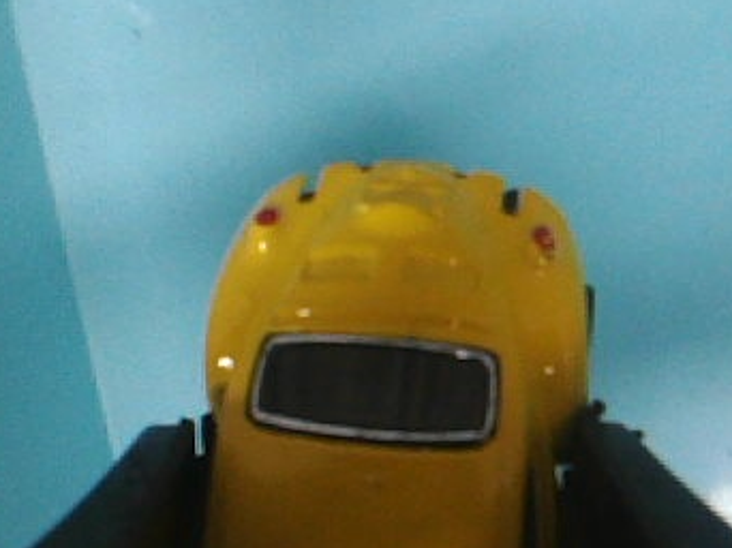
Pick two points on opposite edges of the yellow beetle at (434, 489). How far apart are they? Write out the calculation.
Real size ≈ 3.8 cm
Edges: (212, 486), (555, 491)
Size in the image = √((555 - 212)² + (491 - 486)²) = 343 px
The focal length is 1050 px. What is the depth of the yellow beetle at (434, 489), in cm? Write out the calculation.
Distance = focal length · real size / size in the image = 1050 · 3.8 / 343 = 11.6 cm
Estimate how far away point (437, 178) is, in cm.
12.6
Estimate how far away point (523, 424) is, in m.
0.110
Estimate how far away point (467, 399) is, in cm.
10.8
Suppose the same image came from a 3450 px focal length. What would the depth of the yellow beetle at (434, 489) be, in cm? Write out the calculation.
Distance = focal length · real size / size in the image = 3450 · 3.8 / 343 = 38.2 cm
